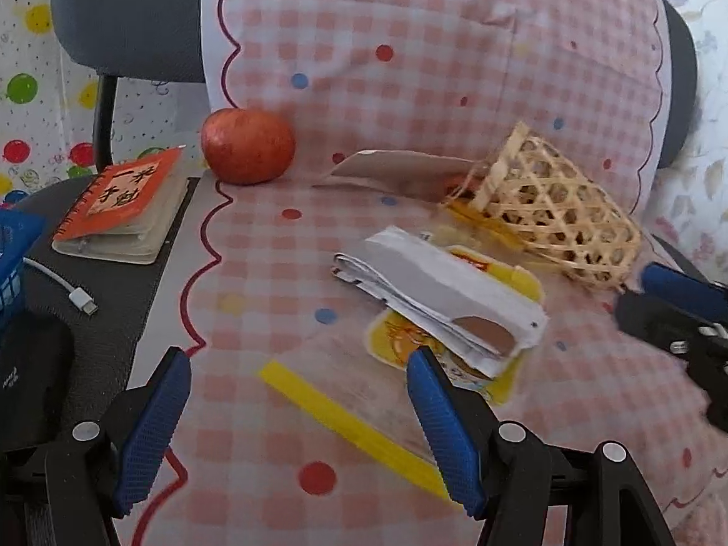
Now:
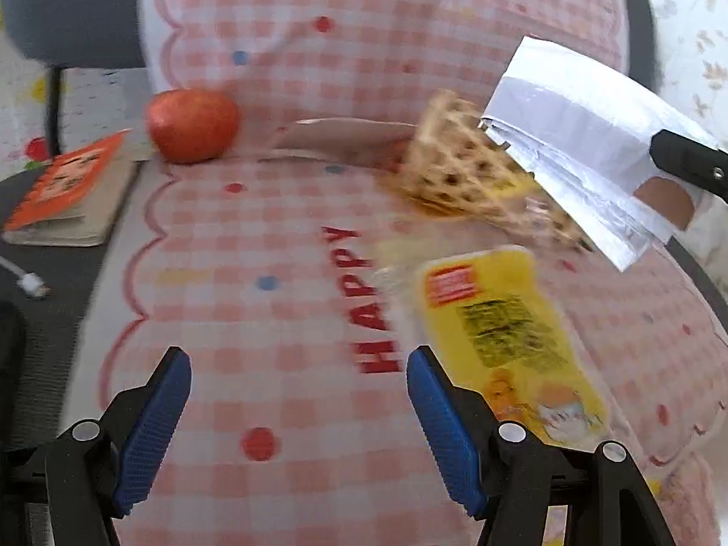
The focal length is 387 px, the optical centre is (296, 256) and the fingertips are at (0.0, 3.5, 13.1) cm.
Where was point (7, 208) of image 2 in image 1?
[58, 219]
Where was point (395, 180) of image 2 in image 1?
[449, 215]
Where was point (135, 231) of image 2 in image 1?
[189, 252]
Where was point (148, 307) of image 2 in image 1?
[203, 333]
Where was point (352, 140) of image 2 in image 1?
[408, 172]
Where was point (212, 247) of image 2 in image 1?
[268, 274]
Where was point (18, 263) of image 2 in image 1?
[66, 276]
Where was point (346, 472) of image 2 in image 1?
[398, 507]
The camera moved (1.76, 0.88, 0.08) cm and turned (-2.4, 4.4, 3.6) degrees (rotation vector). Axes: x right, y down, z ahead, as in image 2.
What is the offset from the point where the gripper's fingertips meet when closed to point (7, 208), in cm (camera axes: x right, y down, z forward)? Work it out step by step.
Match in image 1: (58, 219)
Lens distortion: too large to triangulate
Depth ≈ 23.1 cm
Right of the camera ≈ -22.0 cm
Down from the camera ≈ -3.6 cm
Offset = (right, down, depth) - fingertips = (-22.0, -3.6, 23.1) - (0.0, 3.5, 13.1) = (-22.0, -7.1, 10.0) cm
Is that point where the fingertips would close? no
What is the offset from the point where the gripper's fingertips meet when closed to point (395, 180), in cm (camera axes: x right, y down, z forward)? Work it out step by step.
Match in image 1: (449, 215)
Lens distortion: too large to triangulate
Depth ≈ 29.8 cm
Right of the camera ≈ 7.9 cm
Down from the camera ≈ -6.1 cm
Offset = (right, down, depth) - fingertips = (7.9, -6.1, 29.8) - (0.0, 3.5, 13.1) = (7.9, -9.6, 16.7) cm
Is that point where the fingertips would close? no
